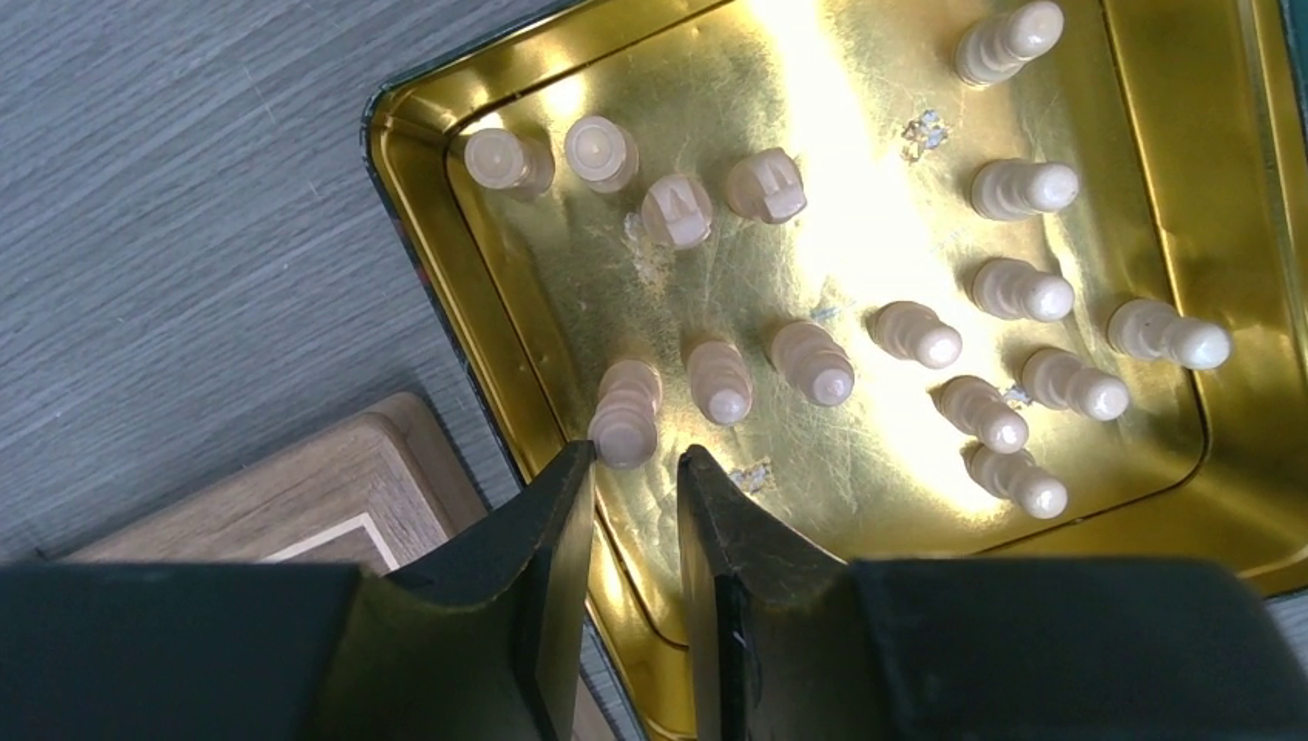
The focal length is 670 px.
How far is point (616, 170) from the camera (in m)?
0.15
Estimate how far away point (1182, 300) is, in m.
0.18
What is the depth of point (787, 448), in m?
0.19
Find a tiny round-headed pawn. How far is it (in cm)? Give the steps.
Pixel: (1020, 292)
Edge pixels: (1014, 319), (1032, 268)
Size in the image = √((1032 − 1014)² + (319 − 268)²) = 54 px
True size ≈ 1.3 cm
Distance from the camera = focal length × true size / size in the image = 670 × 1.3 / 54 = 16.1 cm
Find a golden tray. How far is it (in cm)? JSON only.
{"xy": [1156, 101], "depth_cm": 16.1}
